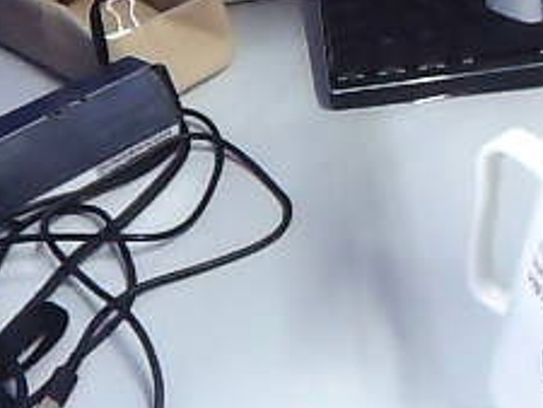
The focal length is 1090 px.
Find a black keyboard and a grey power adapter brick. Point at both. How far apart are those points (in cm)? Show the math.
Black keyboard: pixel (411, 35), depth ≈ 64.9 cm
Grey power adapter brick: pixel (102, 124), depth ≈ 59.5 cm
Gap across the image ≈ 17.9 cm
Depth gap = 64.9 - 59.5 = 5.4 cm
Straight-line distance = sqrt(gap across the image^2 + depth gap^2) = sqrt(17.9^2 + 5.4^2) = 18.7 cm
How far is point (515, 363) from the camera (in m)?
0.43
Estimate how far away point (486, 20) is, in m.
0.65
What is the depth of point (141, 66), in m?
0.60
